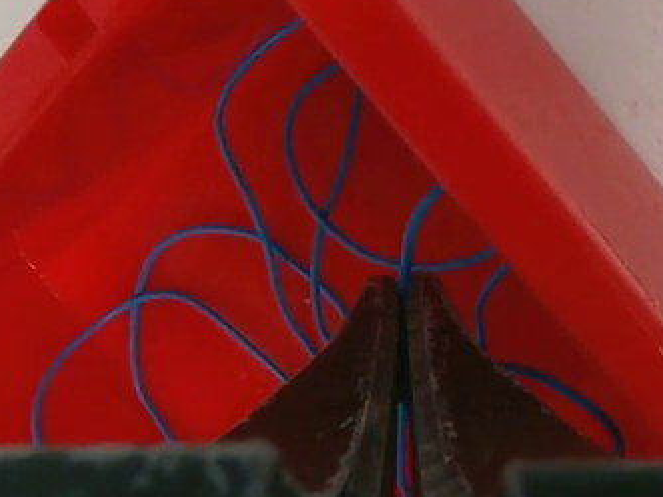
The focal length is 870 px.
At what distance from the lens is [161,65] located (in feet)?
0.48

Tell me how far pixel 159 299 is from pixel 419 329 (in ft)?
0.41

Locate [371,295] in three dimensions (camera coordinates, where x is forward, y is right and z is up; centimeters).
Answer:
(13.0, 0.6, -0.7)

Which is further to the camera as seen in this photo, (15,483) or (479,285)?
(479,285)

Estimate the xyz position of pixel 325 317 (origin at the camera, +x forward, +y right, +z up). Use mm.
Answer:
(207, -1, -16)

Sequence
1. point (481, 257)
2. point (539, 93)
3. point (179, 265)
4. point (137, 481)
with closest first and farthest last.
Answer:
point (137, 481)
point (539, 93)
point (481, 257)
point (179, 265)

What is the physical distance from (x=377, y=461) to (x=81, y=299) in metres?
0.17

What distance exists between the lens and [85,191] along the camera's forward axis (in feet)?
0.66

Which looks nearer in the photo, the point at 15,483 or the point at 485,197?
the point at 15,483

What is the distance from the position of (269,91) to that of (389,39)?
0.09m

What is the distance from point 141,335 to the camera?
0.764 ft

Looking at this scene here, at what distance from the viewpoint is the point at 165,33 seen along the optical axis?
129 millimetres

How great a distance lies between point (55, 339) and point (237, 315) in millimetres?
51

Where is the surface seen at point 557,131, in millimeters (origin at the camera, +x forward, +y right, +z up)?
(145, 39, 20)

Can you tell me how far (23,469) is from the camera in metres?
0.03

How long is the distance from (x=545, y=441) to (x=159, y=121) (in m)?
0.13

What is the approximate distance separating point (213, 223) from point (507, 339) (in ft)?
0.24

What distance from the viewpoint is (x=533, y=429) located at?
82 millimetres

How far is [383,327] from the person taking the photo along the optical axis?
4.49 inches

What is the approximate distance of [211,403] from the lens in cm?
23.3

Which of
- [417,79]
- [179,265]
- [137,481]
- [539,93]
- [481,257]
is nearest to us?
[137,481]

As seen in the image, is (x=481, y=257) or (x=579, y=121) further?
(x=481, y=257)

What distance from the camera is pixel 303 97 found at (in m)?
0.19
